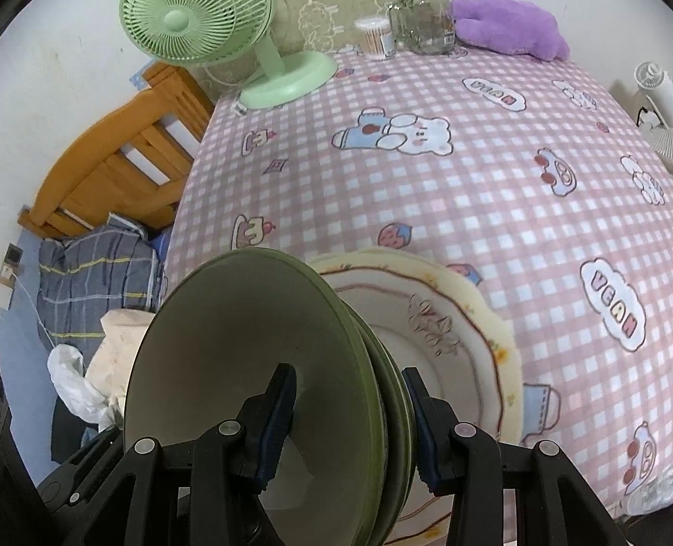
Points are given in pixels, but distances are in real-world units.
The straight-line distance between the spot at x=141, y=144 and the spot at x=277, y=91 is 17 inches.
The camera is separated from the spot at x=361, y=356 by 3 inches.
The z-distance from the camera to the spot at x=316, y=142 is 13 inches.
